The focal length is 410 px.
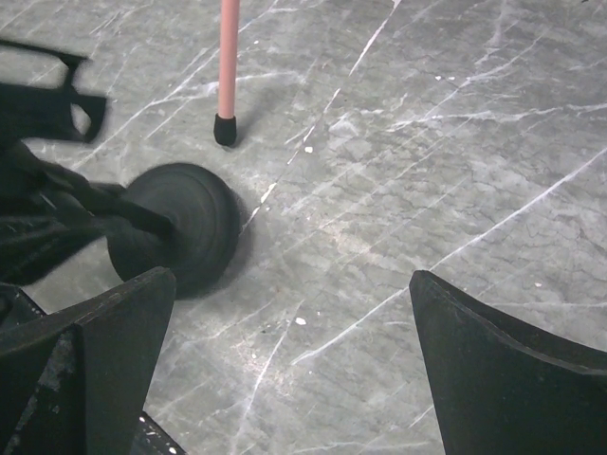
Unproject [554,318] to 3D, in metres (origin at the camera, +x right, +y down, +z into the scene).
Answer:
(0.170, 0.061, 0.276)

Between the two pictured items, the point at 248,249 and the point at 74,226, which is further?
the point at 248,249

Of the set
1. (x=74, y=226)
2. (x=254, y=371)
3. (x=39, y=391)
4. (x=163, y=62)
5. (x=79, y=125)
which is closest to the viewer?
(x=39, y=391)

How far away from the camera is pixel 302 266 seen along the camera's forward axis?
329 millimetres

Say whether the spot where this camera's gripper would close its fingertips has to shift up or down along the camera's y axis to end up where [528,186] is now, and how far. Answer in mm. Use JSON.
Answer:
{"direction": "up", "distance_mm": 48}

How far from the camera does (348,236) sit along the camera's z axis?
325 millimetres

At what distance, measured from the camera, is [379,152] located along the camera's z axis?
0.34 m

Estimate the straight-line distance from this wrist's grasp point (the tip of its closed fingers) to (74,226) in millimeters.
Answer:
155

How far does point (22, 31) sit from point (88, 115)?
0.42 meters

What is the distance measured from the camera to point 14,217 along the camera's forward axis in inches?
8.64

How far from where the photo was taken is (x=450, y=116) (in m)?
0.33

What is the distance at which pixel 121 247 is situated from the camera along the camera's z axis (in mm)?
327

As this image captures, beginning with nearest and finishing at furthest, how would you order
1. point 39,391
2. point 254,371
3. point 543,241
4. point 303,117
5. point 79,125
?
1. point 39,391
2. point 79,125
3. point 543,241
4. point 254,371
5. point 303,117

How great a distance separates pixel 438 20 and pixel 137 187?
0.29 meters

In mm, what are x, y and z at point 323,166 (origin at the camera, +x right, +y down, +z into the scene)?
(17, -51, 345)

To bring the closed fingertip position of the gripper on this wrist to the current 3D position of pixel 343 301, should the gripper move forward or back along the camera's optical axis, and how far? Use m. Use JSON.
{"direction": "forward", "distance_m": 0.165}

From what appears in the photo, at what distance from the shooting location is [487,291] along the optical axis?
29.1 cm

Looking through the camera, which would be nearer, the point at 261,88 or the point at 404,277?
the point at 404,277

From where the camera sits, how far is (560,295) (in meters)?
0.28

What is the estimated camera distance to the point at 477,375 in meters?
0.09

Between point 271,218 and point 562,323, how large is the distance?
0.23 m

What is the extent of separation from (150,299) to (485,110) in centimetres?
29.4

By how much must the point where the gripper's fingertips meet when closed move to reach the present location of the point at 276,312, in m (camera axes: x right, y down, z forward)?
(-0.016, 0.049, 0.176)

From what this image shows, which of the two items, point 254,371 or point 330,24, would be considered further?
point 330,24

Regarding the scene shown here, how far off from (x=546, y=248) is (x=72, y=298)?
0.40m

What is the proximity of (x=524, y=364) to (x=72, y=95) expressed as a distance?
0.647ft

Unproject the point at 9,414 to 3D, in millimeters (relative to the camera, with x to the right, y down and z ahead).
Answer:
(-49, 31, 69)
